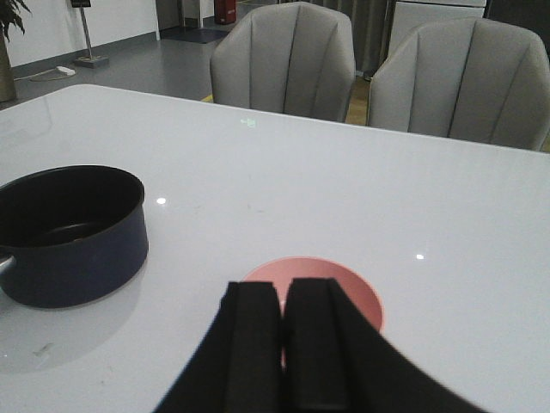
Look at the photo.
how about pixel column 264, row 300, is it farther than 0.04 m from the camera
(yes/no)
yes

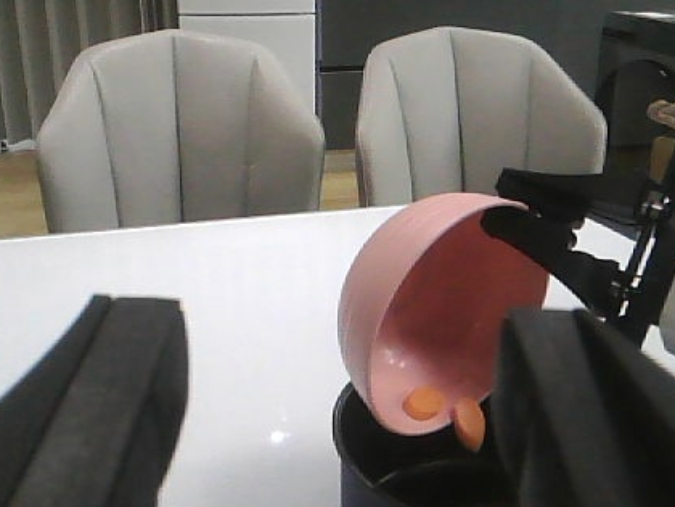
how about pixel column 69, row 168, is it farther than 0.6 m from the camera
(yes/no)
yes

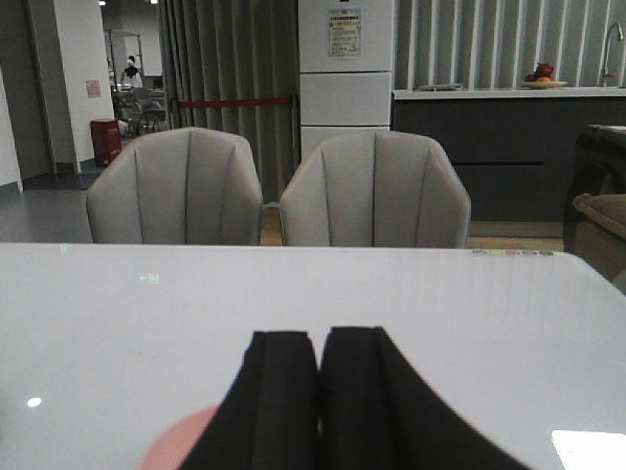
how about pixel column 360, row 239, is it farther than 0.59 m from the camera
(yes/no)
yes

